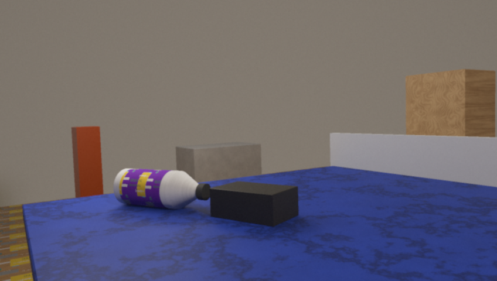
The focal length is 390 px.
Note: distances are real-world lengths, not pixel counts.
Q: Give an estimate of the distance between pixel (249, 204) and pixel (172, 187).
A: about 0.159 m
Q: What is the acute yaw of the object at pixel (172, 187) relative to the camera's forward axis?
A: about 62 deg
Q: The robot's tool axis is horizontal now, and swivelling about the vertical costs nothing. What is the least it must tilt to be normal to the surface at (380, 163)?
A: about 0 deg
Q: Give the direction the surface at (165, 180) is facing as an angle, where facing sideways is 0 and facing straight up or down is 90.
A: about 38 deg
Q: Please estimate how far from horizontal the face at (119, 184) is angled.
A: about 75 deg
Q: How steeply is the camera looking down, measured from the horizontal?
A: about 4 deg
